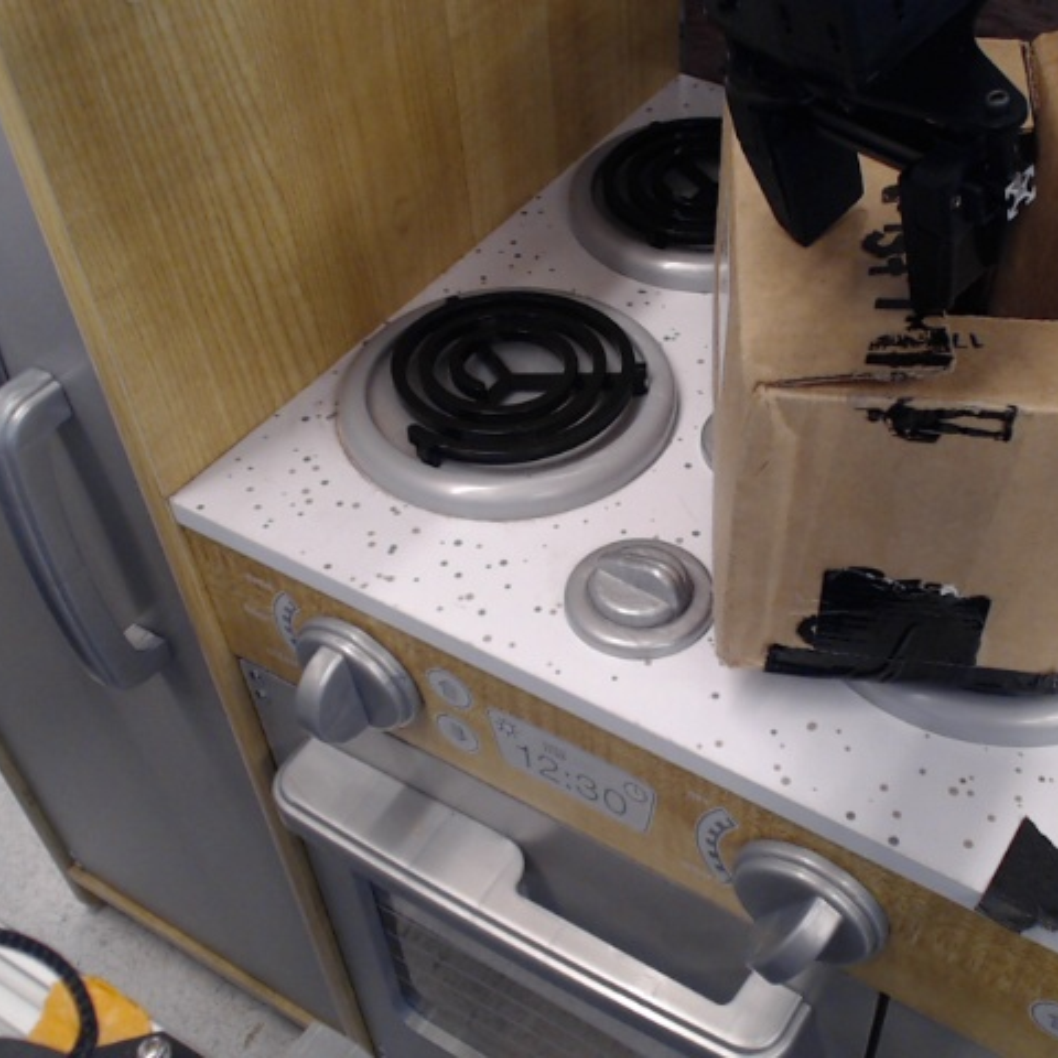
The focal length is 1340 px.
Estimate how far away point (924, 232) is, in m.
0.334
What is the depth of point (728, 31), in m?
0.352
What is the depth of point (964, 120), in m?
0.305
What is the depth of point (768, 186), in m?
0.380
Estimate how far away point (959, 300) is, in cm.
35.2
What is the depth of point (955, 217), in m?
0.324
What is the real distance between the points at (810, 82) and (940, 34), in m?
0.033
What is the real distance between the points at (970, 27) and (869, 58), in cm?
3.0
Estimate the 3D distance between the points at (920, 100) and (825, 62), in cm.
2.5
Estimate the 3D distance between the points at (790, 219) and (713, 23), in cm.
5.9
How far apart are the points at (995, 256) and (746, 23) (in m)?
0.090
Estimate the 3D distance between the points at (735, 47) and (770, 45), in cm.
2.3
